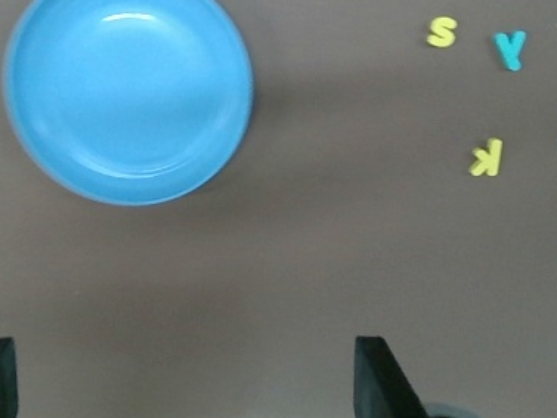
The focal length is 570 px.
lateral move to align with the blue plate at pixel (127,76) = Left by 2.8 inches.
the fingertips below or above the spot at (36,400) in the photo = Above.
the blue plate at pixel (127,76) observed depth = 18.9 inches.
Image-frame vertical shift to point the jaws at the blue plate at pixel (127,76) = Up.
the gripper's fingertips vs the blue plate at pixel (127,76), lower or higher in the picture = Lower.
